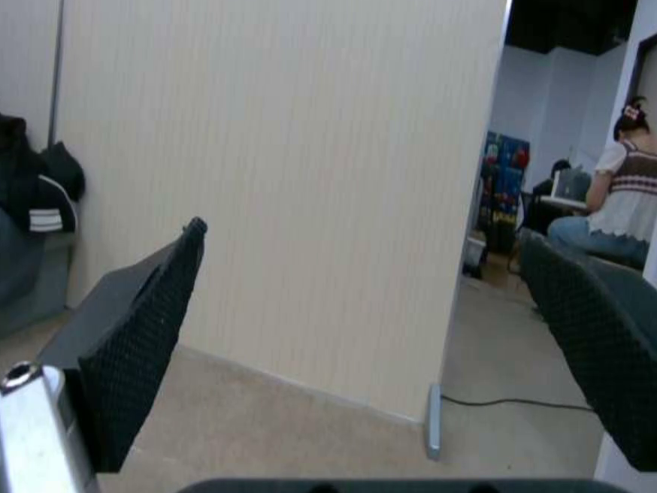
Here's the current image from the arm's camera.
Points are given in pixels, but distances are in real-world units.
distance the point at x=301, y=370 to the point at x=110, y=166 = 76.4 centimetres.
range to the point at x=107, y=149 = 115.7 centimetres.
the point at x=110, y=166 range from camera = 116.0 centimetres.
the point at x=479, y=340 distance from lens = 202.0 centimetres.
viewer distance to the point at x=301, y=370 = 115.5 centimetres.
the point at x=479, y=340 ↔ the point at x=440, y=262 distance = 112.3 centimetres.
